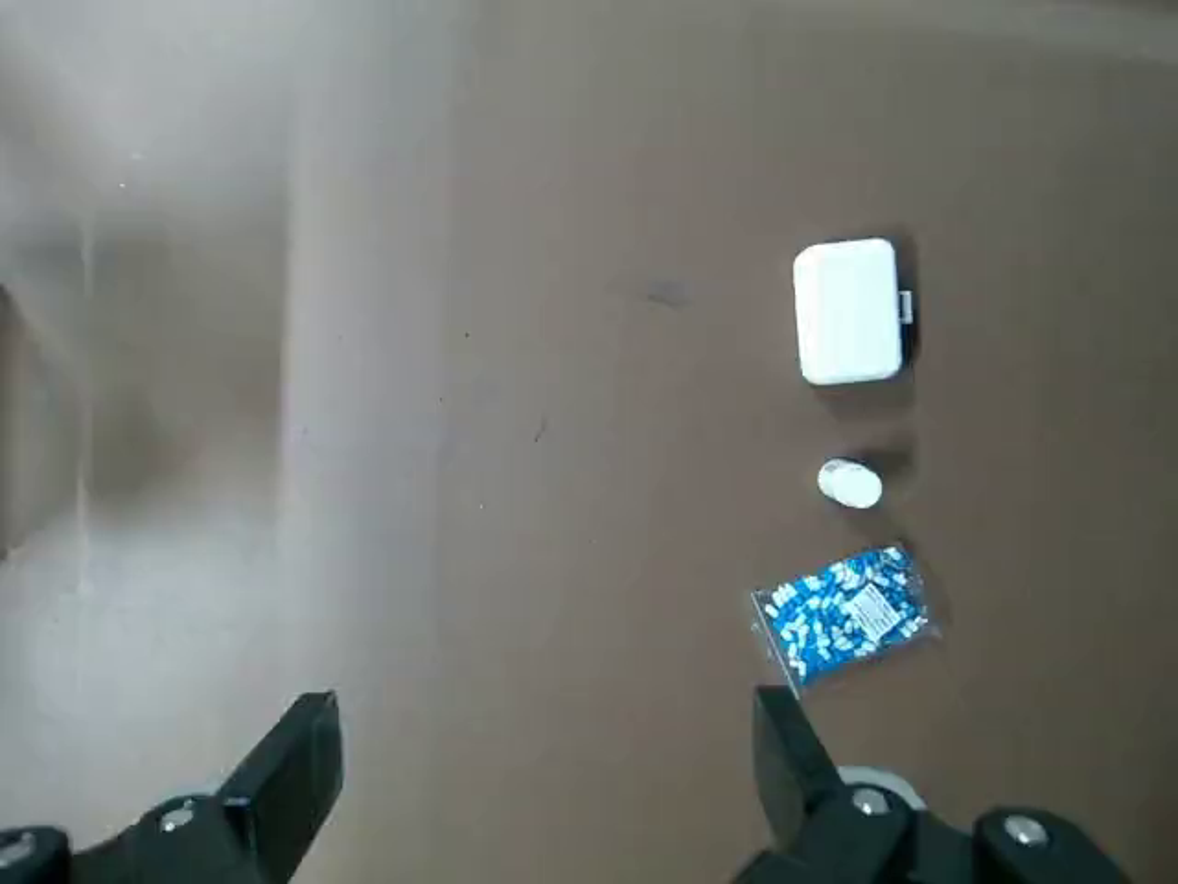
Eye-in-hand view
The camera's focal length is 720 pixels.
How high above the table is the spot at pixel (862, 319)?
It's 3.4 centimeters up.

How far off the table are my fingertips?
The drop is 43.4 centimeters.

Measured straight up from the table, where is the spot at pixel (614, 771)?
It's 0.0 centimeters up.

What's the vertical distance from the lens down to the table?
The camera is at 58.5 centimeters.

